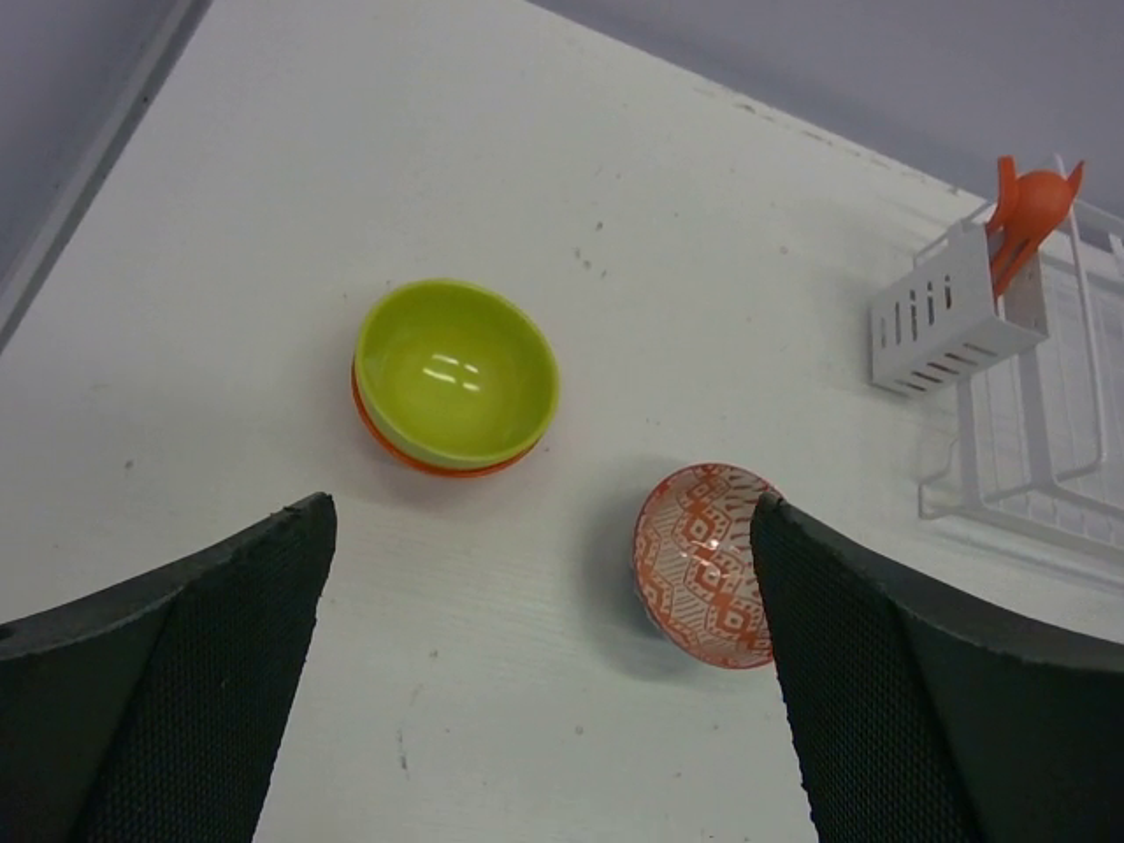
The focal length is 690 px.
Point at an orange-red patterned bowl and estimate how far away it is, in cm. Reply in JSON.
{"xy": [692, 557], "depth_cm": 43.3}
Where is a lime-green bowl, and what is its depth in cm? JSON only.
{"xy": [453, 367], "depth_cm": 40.5}
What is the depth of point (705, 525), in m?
0.437
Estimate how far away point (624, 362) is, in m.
0.478
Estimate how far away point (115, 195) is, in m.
0.411
